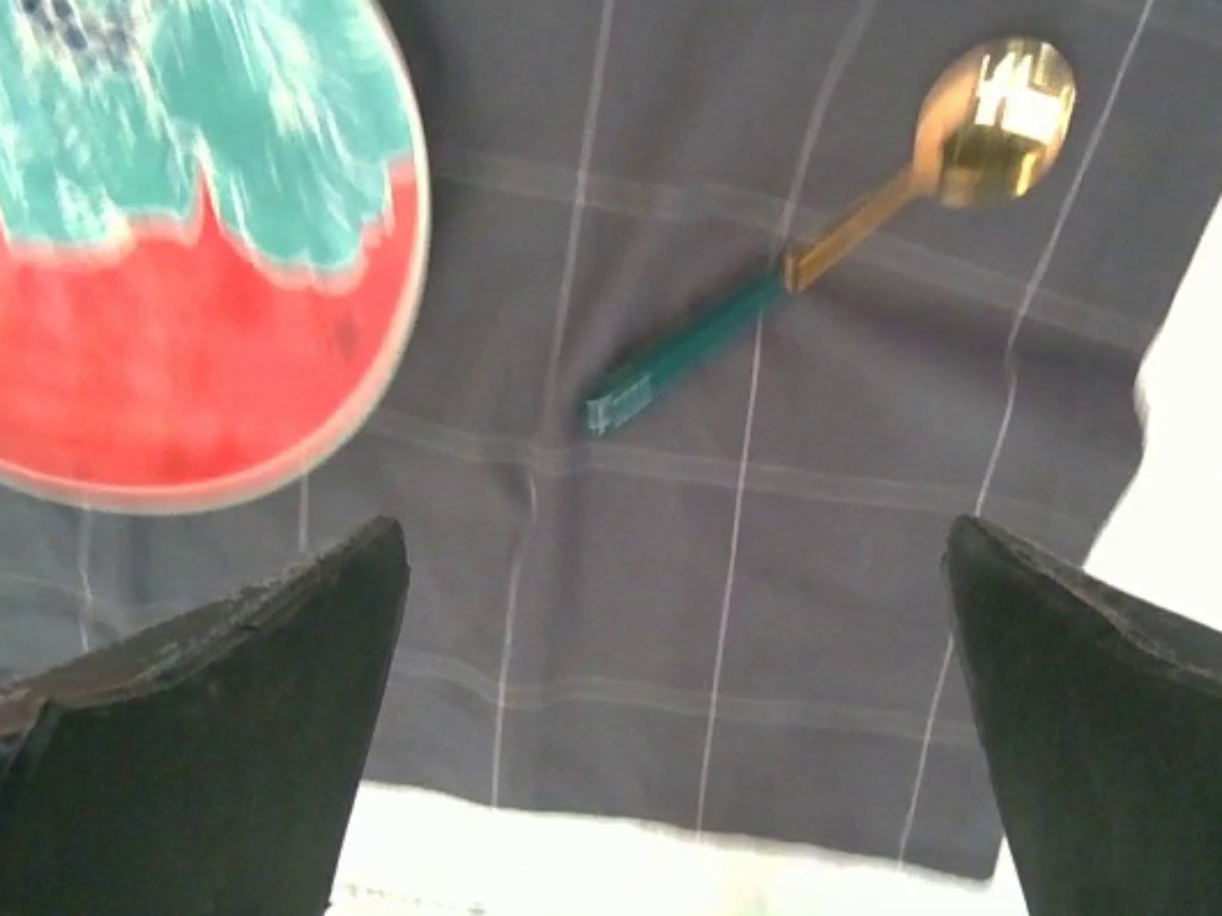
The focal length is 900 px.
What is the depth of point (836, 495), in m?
0.33
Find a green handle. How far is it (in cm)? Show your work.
Pixel: (622, 394)
Edge pixels: (586, 420), (784, 279)
Size in pixels = sqrt((784 - 586)^2 + (420 - 279)^2) = 243 px
Physical size ≈ 8.5 cm
Depth = focal length * physical size / size in pixels = 900 * 8.5 / 243 = 31.5 cm
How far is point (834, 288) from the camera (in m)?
0.30
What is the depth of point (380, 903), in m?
0.40
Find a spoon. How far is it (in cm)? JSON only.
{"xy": [995, 111], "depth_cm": 27.9}
